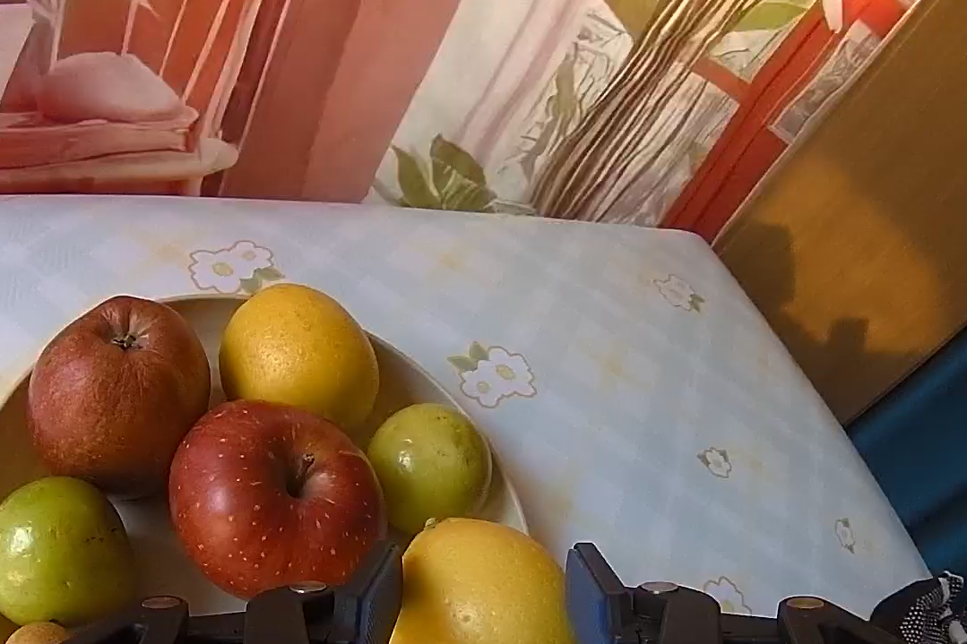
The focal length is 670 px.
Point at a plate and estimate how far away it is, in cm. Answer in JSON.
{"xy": [3, 463], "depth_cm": 17.3}
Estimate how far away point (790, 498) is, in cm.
37.7
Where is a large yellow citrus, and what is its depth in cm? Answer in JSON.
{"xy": [292, 346], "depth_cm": 21.8}
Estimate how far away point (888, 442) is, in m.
0.733
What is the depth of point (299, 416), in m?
0.191
